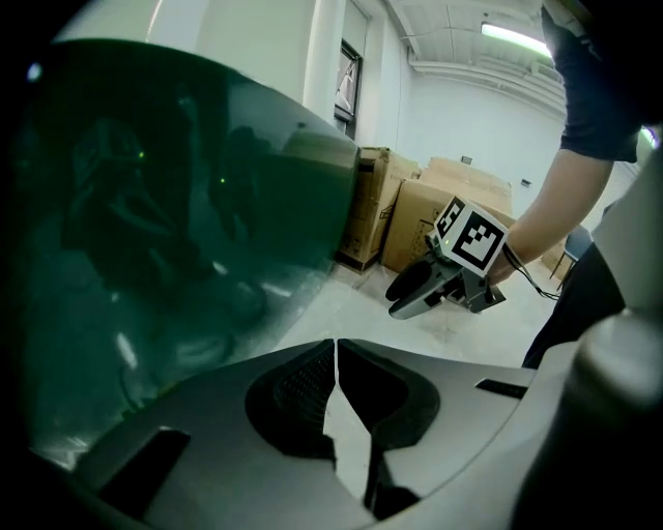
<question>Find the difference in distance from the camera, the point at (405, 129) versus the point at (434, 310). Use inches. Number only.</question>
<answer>50.0</answer>
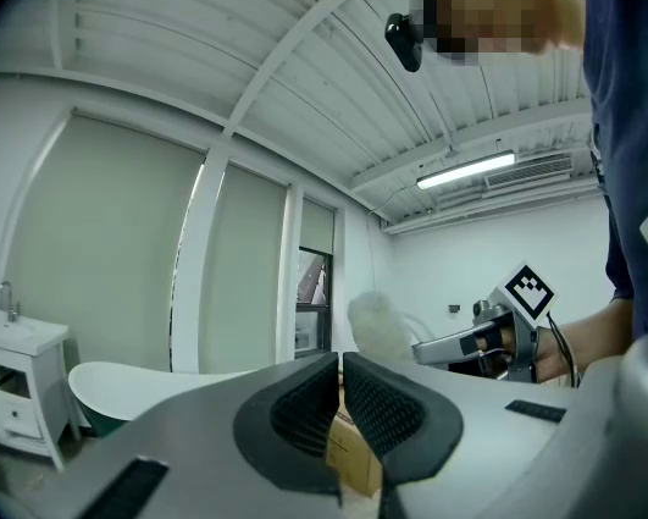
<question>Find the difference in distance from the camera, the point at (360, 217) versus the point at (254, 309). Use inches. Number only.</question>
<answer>43.9</answer>
